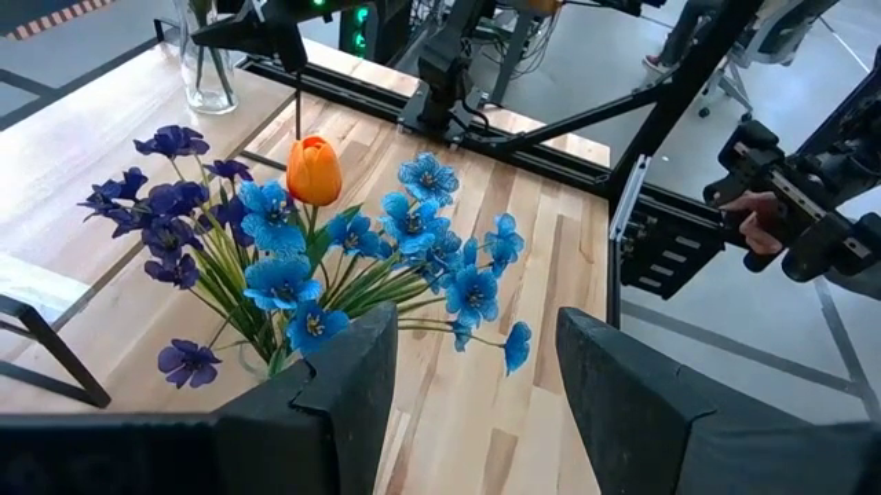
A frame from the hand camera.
Making a collage where they overlap and the real depth order is kept, which of the green flower stem at <417, 327> or the leaf at <322, 242> goes behind? Answer in JSON. -> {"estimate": "the green flower stem"}
A robot reported the green flower stem at <417, 327> as the more distant object compared with the leaf at <322, 242>. Was that report accurate? Answer in JSON. -> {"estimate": "yes"}
If a loop walks image rows from top to bottom, which of the leaf at <322, 242> or the green flower stem at <417, 327> does it hit last? Answer in JSON. -> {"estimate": "the green flower stem"}
